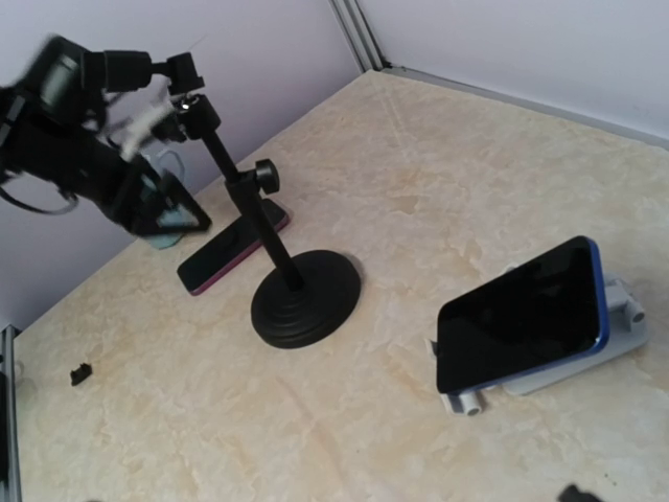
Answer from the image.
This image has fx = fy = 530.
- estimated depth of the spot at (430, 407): 38cm
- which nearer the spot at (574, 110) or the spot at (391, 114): the spot at (574, 110)
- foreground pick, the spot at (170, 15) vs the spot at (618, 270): the spot at (618, 270)
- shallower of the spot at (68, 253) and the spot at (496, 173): the spot at (496, 173)
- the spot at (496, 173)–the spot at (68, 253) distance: 62cm
